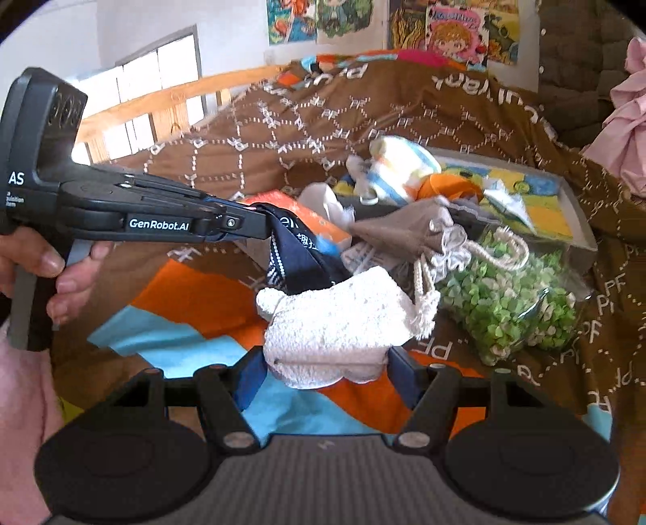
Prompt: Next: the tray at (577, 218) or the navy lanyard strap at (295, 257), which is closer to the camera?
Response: The navy lanyard strap

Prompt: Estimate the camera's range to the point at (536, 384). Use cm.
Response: Around 19.8 centimeters

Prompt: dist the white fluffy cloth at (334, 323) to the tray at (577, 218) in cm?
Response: Around 42.5 centimeters

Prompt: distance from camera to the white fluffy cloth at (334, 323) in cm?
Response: Around 14.1 centimeters

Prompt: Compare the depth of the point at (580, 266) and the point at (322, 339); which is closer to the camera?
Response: The point at (322, 339)

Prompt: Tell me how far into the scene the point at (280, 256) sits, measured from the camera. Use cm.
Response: Around 19.7 centimeters

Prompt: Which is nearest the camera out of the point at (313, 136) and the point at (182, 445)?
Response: The point at (182, 445)

